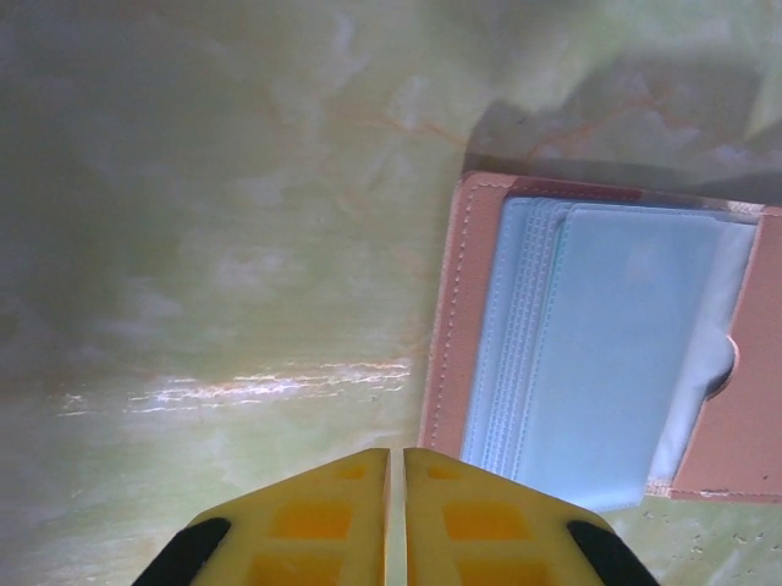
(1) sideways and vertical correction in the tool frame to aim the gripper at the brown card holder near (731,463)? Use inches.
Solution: 4.7 inches right, 2.5 inches down
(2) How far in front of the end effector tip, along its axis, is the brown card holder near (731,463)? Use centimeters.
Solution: 5.2 centimeters
